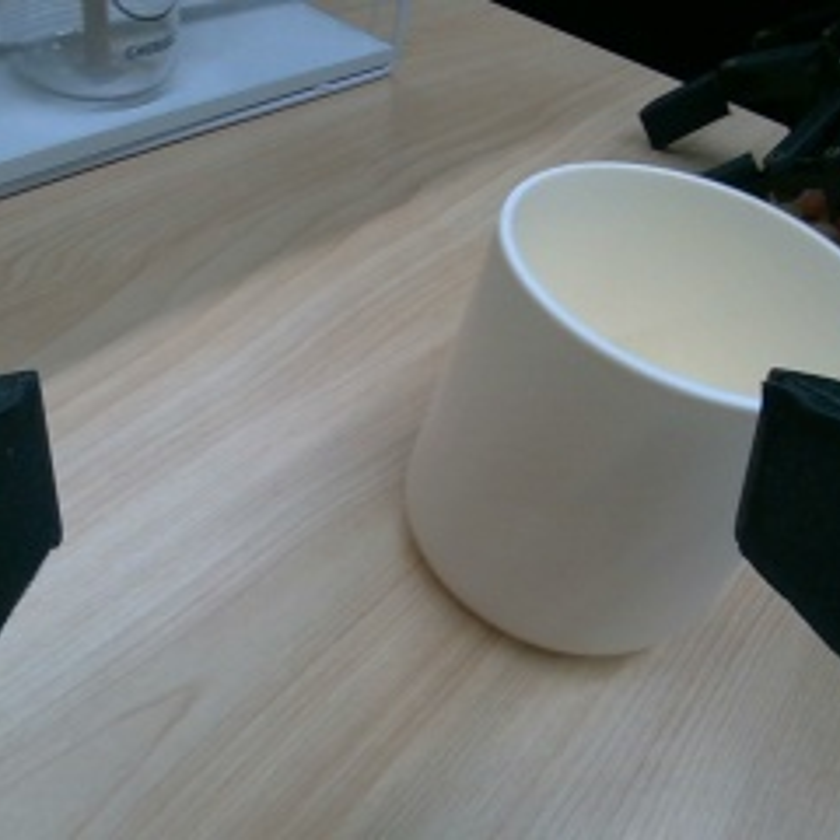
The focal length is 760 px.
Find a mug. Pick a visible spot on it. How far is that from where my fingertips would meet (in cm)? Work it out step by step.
Where the fingertips would meet: at (415, 463), depth ≈ 11.2 cm
Mug: at (635, 411), depth ≈ 13.1 cm
Ahead = object depth − fingertip depth = 13.1 − 11.2 = 1.9 cm
Right of the fingertips ≈ 4.0 cm
Down from the fingertips ≈ -0.8 cm
Total distance = √(ahead² + right² + down²) = √(1.9² + 4.0² + (-0.8)²) = 4.5 cm
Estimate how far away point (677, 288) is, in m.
0.193
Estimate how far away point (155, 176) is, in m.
0.312
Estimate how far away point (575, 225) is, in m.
0.182
